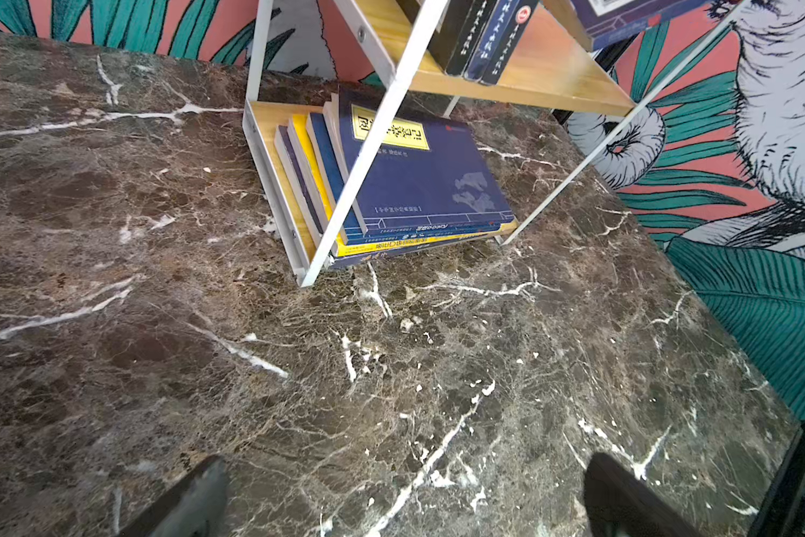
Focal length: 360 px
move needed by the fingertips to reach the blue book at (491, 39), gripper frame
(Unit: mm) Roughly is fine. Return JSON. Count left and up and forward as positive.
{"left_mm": -51, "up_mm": 102, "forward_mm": 167}
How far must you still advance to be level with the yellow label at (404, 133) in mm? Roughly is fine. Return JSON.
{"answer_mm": 326}
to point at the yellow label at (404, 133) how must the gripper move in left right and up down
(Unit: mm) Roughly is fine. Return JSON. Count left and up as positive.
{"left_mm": -7, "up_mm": 34}
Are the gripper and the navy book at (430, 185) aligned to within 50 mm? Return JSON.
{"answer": true}
